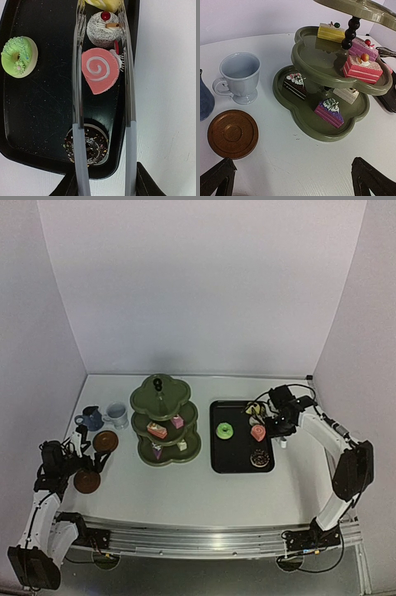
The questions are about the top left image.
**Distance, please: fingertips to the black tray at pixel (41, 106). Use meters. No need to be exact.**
0.17 meters

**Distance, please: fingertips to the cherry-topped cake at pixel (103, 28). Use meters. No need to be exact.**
0.16 meters

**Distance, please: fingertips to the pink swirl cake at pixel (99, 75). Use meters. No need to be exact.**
0.12 meters

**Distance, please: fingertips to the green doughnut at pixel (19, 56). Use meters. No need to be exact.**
0.21 meters

